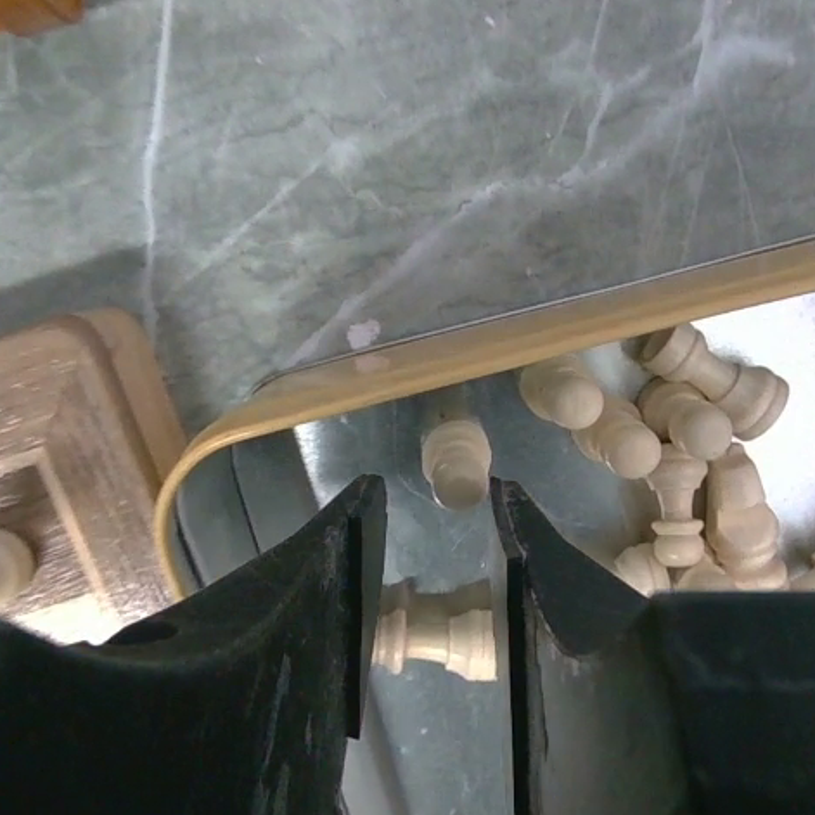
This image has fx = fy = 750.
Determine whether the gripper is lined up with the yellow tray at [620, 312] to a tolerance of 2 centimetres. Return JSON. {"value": false}
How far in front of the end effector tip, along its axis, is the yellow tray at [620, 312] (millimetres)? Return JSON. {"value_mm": 17}
